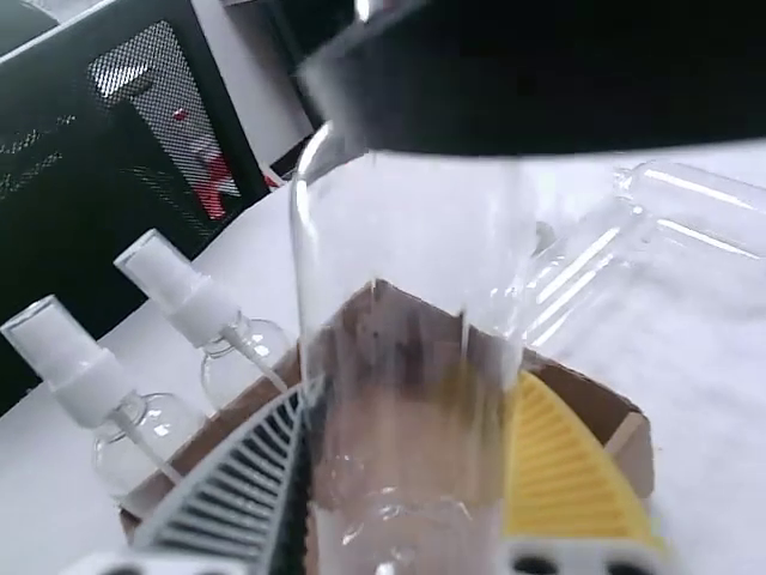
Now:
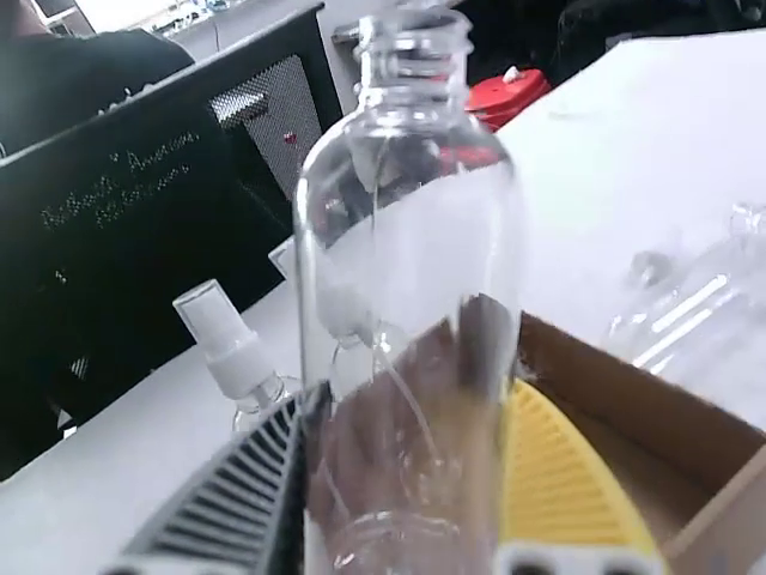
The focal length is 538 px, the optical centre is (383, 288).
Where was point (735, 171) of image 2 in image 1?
hidden
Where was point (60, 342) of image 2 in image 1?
out of view
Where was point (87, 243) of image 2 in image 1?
out of view
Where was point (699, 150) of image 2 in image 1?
hidden
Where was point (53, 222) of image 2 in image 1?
out of view
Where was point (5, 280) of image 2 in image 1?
out of view
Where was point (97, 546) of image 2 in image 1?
out of view
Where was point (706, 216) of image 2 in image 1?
[587, 180]
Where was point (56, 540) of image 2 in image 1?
out of view
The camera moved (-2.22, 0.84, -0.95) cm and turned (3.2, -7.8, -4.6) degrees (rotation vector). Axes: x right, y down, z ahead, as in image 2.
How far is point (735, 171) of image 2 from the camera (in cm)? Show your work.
Same point in image 1: hidden, so can't triangulate
Depth by eye ≈ 40.0 cm
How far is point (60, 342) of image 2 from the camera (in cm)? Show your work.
Same point in image 1: out of view, so can't triangulate
Depth by eye ≈ 56.1 cm
